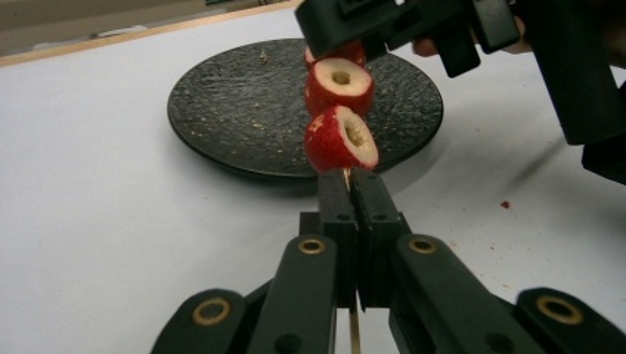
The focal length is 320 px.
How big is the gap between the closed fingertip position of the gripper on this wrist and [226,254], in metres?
0.085

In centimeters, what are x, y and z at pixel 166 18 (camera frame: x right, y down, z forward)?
(-59.5, -64.7, 129.8)

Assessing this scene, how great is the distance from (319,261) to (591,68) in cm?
15.7

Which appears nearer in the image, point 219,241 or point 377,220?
point 377,220

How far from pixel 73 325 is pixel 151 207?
0.229 feet

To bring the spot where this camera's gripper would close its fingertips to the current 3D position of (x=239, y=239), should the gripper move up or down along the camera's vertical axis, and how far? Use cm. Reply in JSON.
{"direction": "down", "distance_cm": 2.8}

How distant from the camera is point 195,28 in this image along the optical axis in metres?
0.413

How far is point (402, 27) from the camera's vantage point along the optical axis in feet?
0.520

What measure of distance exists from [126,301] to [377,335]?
115 millimetres

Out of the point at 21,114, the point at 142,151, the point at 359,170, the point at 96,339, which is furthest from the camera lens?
the point at 21,114

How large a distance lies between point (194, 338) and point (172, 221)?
0.145m

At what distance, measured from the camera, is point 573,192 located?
0.203 metres

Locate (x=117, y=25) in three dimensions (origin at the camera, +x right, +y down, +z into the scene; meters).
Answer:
(-0.762, -0.592, 1.243)

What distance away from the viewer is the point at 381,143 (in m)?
0.212

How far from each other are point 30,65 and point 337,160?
390mm

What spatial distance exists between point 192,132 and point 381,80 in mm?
167

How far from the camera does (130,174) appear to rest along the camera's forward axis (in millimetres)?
210

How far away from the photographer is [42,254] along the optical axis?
0.165 metres

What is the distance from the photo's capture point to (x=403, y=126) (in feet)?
0.747

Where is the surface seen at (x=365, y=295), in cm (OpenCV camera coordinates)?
(1.3, 2.9, 7.8)

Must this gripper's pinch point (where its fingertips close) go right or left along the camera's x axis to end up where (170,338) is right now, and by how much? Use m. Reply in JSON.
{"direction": "left", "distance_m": 0.033}

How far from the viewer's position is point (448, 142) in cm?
24.1

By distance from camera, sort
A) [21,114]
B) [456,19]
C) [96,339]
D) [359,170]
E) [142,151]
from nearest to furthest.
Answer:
1. [359,170]
2. [96,339]
3. [456,19]
4. [142,151]
5. [21,114]

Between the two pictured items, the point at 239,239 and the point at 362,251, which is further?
the point at 239,239

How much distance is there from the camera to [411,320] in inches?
2.67

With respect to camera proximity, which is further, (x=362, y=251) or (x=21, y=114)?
(x=21, y=114)

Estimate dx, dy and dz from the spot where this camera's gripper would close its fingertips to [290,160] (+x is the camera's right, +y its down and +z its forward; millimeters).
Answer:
(-24, -17, 87)
